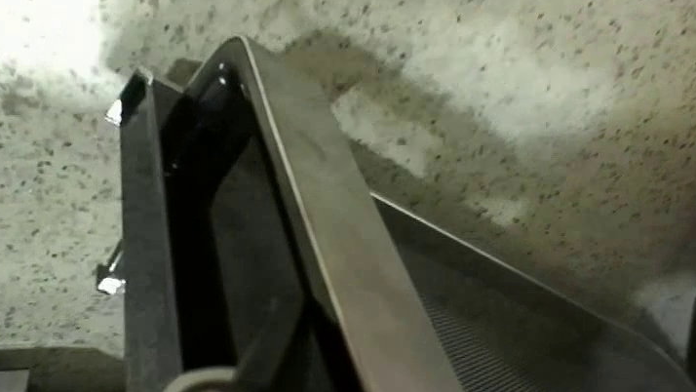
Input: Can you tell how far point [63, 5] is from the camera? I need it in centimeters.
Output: About 28.7 centimeters.
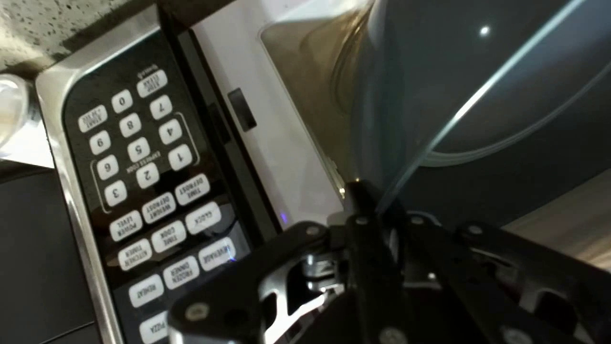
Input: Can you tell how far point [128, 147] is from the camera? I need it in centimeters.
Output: About 18.4 centimeters.
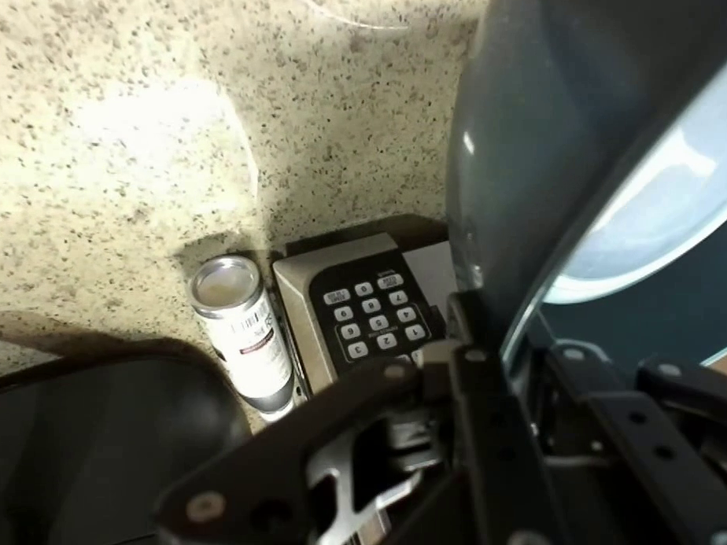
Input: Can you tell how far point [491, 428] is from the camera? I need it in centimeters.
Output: About 9.4 centimeters.
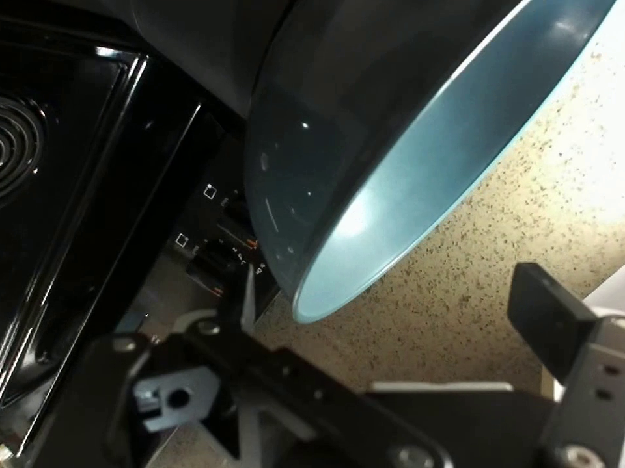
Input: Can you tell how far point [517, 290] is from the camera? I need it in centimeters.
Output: About 16.1 centimeters.
